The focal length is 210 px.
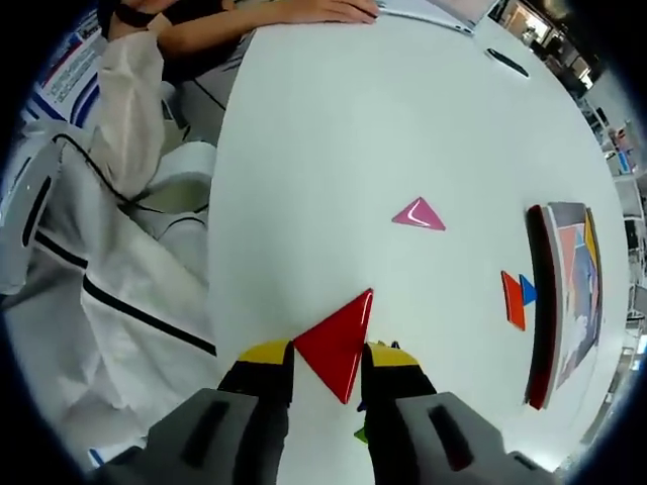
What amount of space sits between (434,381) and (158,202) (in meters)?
0.415

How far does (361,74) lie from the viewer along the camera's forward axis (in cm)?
16.5

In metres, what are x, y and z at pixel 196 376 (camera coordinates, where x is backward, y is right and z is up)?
(-0.172, -0.145, -0.148)

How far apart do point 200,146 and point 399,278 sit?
305 mm

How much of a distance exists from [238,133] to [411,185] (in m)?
0.148

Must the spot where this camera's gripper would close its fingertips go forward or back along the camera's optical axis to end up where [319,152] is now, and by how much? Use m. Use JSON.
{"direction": "forward", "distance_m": 0.020}

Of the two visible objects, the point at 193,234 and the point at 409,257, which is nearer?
the point at 409,257

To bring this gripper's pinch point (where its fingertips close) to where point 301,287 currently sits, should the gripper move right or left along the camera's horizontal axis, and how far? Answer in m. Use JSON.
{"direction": "left", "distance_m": 0.027}

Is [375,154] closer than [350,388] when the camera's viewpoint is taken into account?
No

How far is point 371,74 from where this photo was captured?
0.541ft

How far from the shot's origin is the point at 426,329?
0.123 m

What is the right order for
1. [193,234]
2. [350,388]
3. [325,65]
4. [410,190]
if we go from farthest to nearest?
[193,234]
[325,65]
[410,190]
[350,388]

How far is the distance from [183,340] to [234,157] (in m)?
0.196

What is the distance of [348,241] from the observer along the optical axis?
136 mm

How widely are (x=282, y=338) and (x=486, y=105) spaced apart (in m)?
0.311

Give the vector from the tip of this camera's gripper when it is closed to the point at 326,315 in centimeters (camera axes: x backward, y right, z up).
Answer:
(0.0, -1.2, 1.1)

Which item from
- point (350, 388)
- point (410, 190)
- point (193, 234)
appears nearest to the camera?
point (350, 388)

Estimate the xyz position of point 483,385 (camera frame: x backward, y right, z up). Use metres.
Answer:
(-0.110, 0.128, -0.116)

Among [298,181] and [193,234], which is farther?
[193,234]

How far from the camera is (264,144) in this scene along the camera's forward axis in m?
0.152

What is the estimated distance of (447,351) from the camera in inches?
4.70

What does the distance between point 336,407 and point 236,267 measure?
0.120 metres

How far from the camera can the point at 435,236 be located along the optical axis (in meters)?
0.134

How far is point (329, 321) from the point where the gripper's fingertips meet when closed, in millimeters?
13

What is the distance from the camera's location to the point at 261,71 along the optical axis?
17.3 cm

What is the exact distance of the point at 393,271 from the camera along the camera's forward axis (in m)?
0.131

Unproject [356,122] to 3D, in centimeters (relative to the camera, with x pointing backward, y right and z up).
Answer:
(-15.2, 2.4, 9.8)
